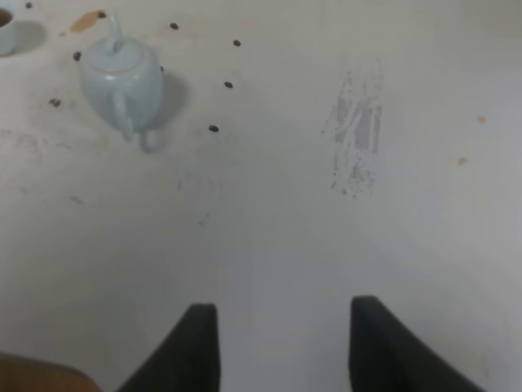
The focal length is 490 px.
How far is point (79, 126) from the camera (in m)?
0.470
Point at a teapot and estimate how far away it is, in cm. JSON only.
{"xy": [120, 71], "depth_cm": 41.4}
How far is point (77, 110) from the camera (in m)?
0.481
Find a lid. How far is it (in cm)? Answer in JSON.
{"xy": [117, 53], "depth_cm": 42.0}
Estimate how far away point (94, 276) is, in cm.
38.5
